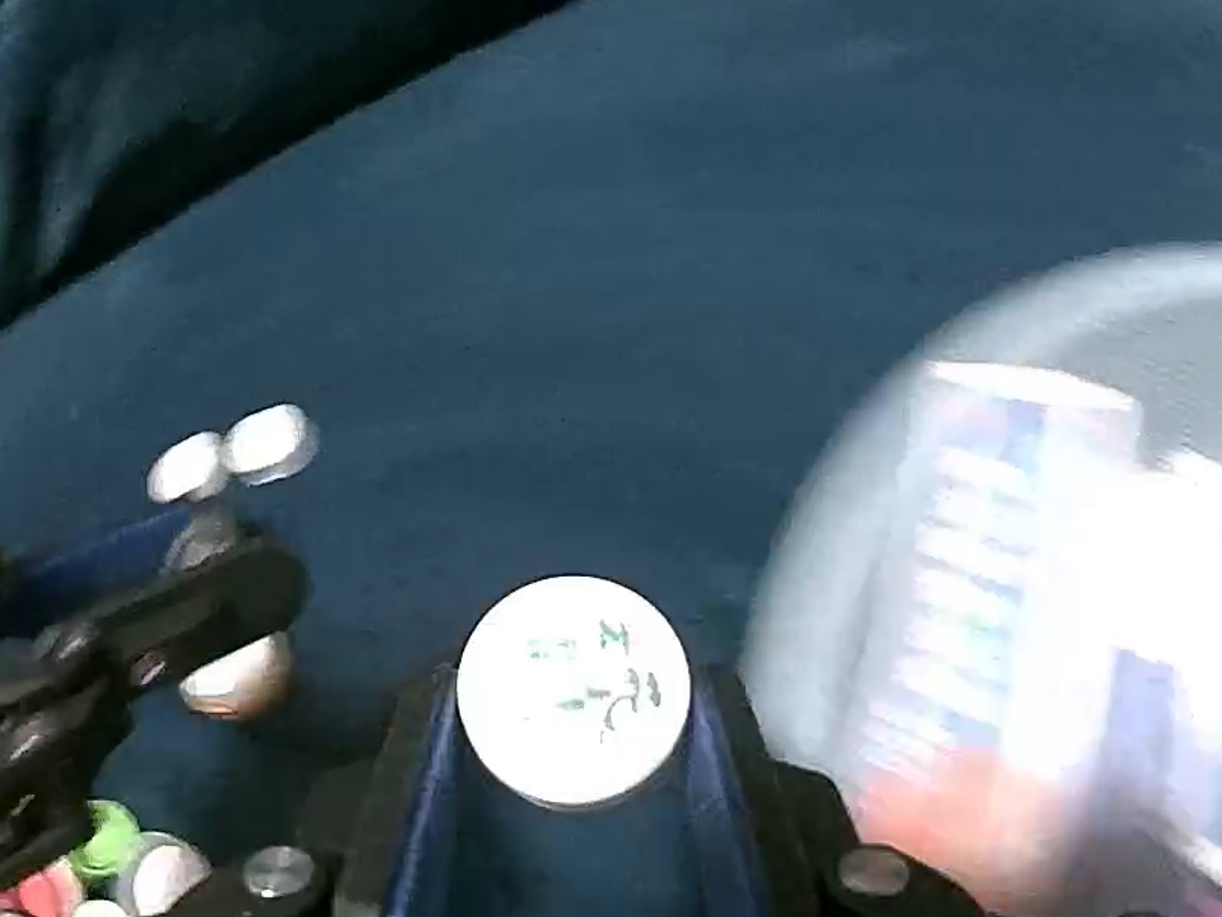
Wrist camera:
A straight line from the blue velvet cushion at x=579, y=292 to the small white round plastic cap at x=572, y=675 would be 29 cm long.
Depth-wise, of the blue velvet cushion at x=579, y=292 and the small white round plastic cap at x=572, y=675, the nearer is the small white round plastic cap.
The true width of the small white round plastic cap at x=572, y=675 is 3 cm.
